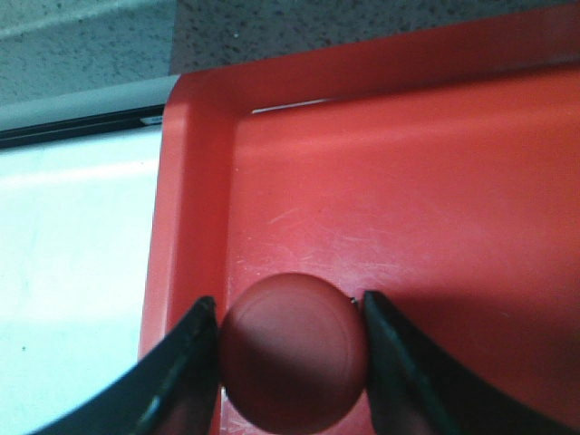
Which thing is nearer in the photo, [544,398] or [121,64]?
[544,398]

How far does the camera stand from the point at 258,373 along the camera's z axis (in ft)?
0.307

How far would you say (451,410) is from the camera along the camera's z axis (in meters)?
0.065

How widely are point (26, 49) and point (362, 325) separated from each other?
0.159 m

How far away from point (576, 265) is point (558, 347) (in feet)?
0.100

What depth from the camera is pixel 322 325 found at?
96 millimetres

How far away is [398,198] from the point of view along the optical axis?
19.3 cm

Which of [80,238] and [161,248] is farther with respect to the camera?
[80,238]

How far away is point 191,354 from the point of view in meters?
0.084

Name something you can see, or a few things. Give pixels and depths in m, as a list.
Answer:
- red tray (408, 200): 0.191 m

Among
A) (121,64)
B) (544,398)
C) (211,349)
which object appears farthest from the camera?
(121,64)

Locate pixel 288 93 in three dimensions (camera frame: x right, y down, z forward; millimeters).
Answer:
(1, -52, 206)

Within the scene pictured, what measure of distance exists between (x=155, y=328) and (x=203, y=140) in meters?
0.089

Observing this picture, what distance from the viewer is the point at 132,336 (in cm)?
21.9

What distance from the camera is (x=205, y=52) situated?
0.168 metres

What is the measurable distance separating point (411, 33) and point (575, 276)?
10.6 cm

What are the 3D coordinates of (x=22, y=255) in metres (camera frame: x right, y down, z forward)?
(-0.149, 0.027, 0.254)

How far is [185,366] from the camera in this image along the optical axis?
0.079 metres
